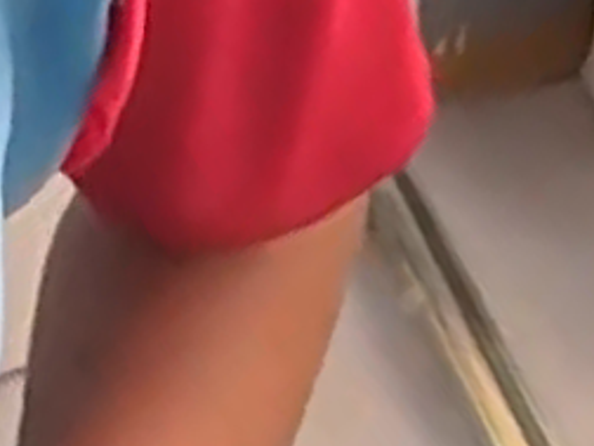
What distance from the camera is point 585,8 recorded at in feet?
4.436

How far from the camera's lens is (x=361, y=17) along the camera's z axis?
0.327 m

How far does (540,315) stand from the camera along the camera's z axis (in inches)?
49.85

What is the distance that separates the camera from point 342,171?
35.2 cm

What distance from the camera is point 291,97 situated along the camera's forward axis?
33.5 cm

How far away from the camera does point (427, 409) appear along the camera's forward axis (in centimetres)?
107.5

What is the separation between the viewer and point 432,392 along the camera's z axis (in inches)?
42.78
